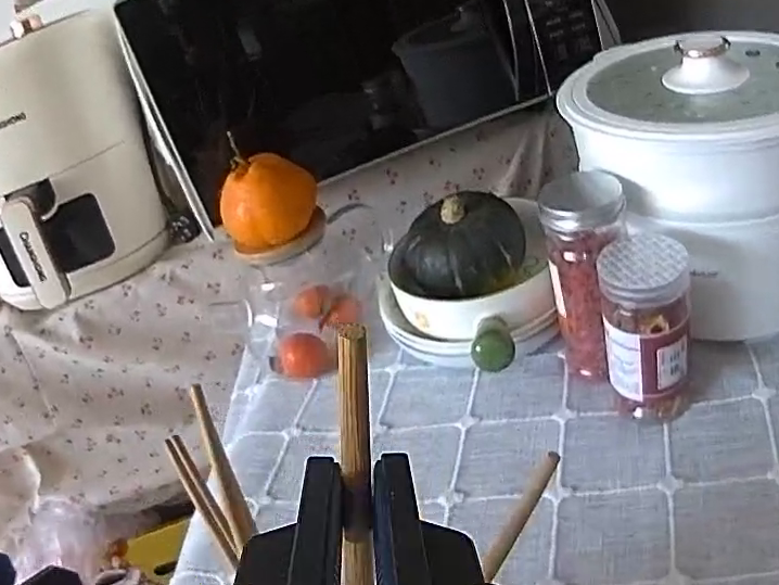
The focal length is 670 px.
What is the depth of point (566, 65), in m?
0.639
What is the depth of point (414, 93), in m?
0.632
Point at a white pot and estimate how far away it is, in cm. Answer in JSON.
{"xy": [726, 136], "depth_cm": 34.8}
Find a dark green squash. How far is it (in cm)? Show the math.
Position in the image: (461, 249)
Edge pixels: (398, 245), (525, 245)
Apparent size = 525 − 398 = 127 px
Actual size ≈ 10.3 cm
Depth = focal length × actual size / apparent size = 670 × 10.3 / 127 = 54.3 cm
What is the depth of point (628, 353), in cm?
39.8
